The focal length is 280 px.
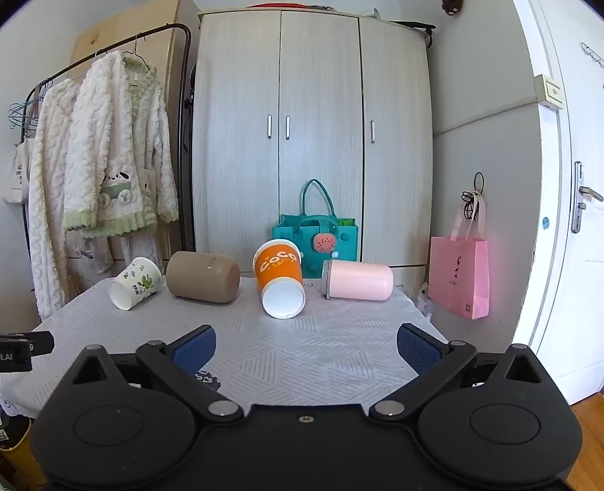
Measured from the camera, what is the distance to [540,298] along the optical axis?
2.075ft

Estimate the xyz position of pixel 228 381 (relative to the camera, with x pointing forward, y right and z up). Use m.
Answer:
(0.254, -0.075, -0.118)

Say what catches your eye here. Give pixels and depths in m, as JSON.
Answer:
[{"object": "table", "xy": [264, 362], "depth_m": 0.289}, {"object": "teal felt bag", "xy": [316, 241], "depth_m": 0.958}, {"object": "brown cup", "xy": [202, 277], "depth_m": 0.405}, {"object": "orange paper cup", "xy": [280, 281], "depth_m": 0.375}, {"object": "rack", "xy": [180, 151], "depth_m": 1.049}, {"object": "white paper cup", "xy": [135, 283], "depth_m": 0.385}]

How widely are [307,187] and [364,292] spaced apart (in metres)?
0.713

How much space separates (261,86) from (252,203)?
0.502 m

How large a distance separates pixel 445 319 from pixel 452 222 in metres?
0.421

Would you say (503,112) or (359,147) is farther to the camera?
(359,147)

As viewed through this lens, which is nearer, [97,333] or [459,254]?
[97,333]

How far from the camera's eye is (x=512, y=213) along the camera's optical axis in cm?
69.6

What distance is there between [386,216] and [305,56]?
806 millimetres

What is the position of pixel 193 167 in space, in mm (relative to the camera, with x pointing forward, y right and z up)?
(1037, -450, 388)

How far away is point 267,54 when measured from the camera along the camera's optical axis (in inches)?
37.08

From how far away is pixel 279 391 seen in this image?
24.5cm

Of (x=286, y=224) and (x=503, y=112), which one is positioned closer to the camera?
(x=503, y=112)

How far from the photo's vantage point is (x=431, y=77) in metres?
1.072

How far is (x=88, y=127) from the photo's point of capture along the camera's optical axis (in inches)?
21.96

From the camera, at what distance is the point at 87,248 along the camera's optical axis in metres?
1.074

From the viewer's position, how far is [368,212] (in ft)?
3.905
